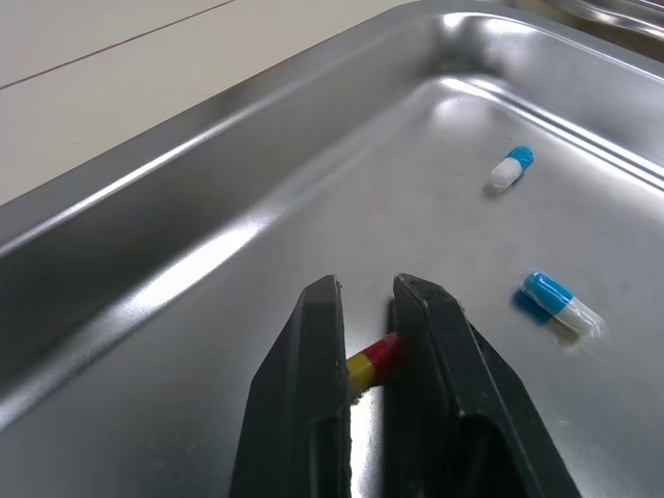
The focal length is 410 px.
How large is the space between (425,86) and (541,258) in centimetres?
8.0

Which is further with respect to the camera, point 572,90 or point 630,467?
point 572,90

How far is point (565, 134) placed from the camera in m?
0.147

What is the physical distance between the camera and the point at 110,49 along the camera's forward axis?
0.534 ft

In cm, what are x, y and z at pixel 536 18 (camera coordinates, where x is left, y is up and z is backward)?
(-7.6, 8.6, -15.0)

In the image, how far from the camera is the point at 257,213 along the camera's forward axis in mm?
117

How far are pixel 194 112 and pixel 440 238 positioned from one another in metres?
0.075

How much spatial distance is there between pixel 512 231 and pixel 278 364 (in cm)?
8.5

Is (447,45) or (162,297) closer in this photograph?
(162,297)

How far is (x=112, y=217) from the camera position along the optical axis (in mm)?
93

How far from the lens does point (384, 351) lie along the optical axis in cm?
8.9

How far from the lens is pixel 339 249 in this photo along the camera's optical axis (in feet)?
0.370

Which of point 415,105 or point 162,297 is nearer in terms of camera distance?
point 162,297

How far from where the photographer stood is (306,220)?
0.387 ft

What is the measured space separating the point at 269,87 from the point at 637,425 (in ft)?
0.405

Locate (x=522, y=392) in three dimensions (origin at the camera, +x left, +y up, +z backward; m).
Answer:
(-0.030, -0.022, -0.065)

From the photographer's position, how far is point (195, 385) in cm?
8.8
